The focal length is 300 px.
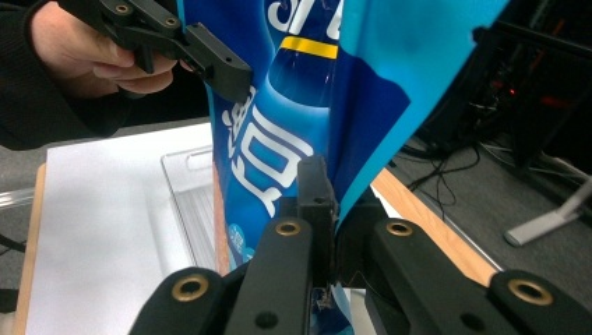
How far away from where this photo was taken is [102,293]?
355mm

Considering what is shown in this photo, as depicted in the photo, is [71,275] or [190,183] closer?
[71,275]

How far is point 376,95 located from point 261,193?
0.094 m

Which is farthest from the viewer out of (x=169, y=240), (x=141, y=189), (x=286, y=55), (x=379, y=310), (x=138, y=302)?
(x=141, y=189)

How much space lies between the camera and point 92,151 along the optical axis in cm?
53.9

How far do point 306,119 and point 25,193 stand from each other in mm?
1569

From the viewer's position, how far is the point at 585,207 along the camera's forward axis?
141.4cm

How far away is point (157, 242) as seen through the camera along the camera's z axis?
41.5 centimetres

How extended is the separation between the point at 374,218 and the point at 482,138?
206.5 centimetres

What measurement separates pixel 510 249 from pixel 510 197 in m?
0.363

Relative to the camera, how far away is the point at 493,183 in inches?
62.72

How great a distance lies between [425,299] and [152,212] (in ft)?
1.530

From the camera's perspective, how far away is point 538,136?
140.3cm

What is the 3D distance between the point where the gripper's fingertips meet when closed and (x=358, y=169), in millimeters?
38

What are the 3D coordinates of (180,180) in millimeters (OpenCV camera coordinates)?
(-192, 23, 507)

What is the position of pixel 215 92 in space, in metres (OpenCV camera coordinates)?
(-0.043, -0.040, 0.163)

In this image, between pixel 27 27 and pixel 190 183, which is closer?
pixel 27 27

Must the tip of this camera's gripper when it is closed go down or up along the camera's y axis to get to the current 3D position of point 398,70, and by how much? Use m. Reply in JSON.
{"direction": "up", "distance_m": 0.025}

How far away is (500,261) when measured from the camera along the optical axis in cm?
121.8

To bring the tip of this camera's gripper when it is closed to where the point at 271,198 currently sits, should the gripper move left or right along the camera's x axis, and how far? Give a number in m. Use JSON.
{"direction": "left", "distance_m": 0.020}

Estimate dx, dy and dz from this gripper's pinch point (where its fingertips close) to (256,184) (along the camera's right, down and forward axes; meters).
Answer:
(-0.028, 0.002, 0.038)

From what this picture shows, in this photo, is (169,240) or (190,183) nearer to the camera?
(169,240)

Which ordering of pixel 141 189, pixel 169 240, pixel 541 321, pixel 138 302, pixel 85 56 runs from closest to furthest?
1. pixel 541 321
2. pixel 85 56
3. pixel 138 302
4. pixel 169 240
5. pixel 141 189

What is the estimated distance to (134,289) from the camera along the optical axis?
36.2 centimetres

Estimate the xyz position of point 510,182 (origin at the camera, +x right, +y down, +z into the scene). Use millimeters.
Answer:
(1149, 80, 1611)

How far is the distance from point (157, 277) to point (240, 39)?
13.25 inches

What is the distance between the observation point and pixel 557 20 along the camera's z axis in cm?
139.1
